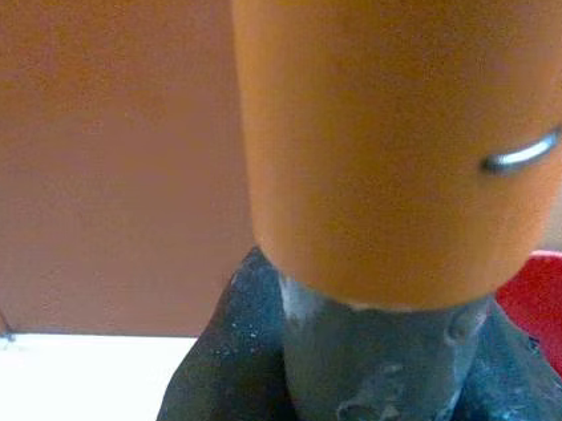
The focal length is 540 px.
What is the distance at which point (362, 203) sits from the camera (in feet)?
0.171

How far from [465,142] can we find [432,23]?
0.43 inches

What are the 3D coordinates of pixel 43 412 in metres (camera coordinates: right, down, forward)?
(-0.402, 0.342, 0.911)

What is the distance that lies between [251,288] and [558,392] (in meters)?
0.039

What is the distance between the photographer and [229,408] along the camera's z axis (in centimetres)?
5.8

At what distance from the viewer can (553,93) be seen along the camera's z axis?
1.79 inches

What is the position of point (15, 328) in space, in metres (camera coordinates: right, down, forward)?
(-0.511, 0.228, 1.046)

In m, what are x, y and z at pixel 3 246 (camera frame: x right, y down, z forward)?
(-0.460, 0.060, 0.908)

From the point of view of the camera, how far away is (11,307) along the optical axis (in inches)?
39.64

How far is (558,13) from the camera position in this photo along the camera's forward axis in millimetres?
41

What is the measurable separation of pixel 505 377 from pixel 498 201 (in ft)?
0.074

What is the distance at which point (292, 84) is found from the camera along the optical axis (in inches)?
1.97

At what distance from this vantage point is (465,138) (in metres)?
0.047

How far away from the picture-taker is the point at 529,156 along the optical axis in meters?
0.049

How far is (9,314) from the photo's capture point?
101.8cm

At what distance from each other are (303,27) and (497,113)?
0.018 m
